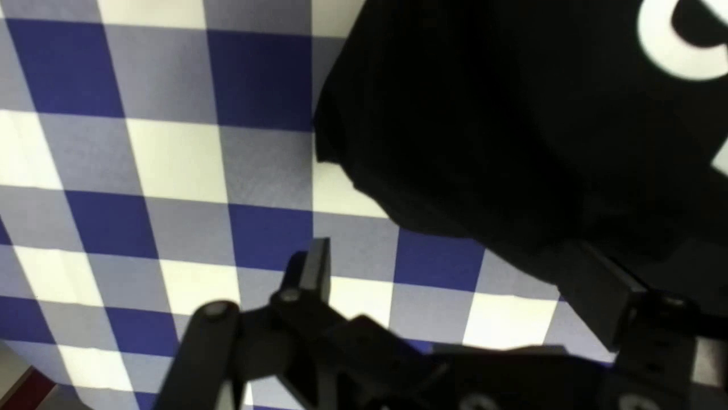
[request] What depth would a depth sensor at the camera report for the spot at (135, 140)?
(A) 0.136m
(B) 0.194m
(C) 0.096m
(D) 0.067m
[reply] B
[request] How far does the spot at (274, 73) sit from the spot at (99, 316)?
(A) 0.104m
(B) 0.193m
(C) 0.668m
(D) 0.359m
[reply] B
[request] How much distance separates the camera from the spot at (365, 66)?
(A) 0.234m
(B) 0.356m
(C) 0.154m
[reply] C
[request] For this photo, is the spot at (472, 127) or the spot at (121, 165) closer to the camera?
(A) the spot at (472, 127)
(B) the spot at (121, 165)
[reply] A
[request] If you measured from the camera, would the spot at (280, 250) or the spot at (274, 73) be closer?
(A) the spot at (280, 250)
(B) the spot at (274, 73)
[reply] B
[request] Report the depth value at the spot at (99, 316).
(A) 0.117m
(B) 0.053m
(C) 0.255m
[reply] C
